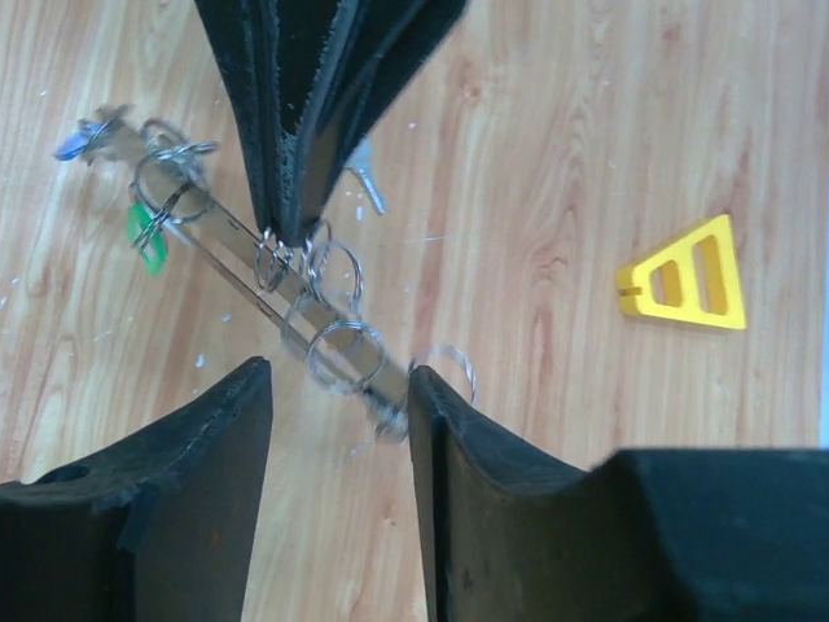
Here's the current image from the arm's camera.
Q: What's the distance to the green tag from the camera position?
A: 27.9 cm
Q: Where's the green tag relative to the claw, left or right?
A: Left
